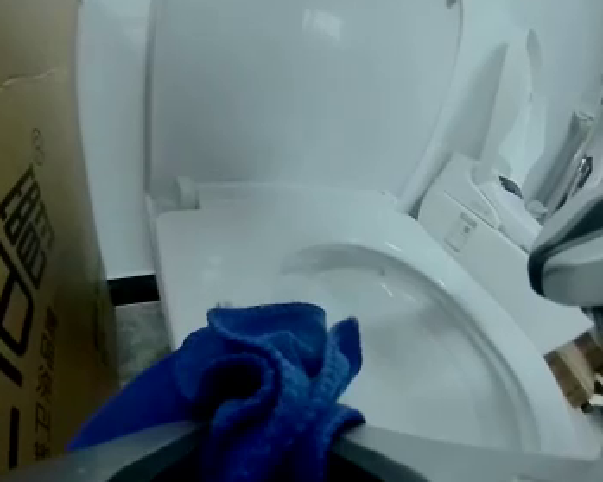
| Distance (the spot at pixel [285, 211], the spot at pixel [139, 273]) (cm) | 44 |
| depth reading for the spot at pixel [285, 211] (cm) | 26 |
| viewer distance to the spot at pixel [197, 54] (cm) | 18 |
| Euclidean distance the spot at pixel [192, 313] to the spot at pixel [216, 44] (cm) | 21 |
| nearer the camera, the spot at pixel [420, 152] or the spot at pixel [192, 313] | spot at pixel [192, 313] |
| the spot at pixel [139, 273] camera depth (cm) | 52 |
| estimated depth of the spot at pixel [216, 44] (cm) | 18 |
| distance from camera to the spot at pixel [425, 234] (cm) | 37 |
